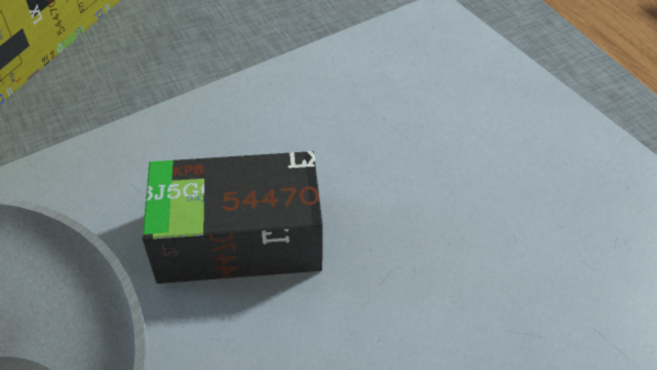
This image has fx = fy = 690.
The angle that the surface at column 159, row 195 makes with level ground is 0°.
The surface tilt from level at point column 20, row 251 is 72°.
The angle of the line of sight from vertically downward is 40°.
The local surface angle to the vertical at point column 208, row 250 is 0°.
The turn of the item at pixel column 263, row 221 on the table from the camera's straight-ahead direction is 83°.
